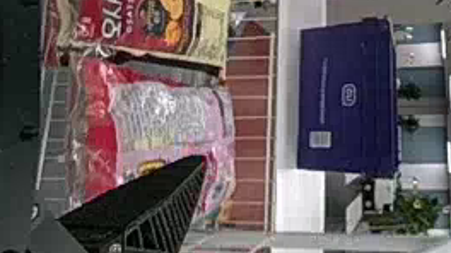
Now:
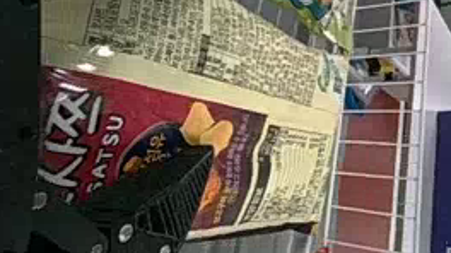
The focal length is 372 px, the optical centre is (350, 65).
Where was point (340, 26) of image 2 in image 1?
out of view
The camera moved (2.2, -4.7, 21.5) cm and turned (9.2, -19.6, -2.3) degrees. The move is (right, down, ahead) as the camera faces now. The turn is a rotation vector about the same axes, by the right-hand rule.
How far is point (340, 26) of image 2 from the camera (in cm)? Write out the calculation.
Same point in image 1: out of view, so can't triangulate
Depth ~ 31.9 cm
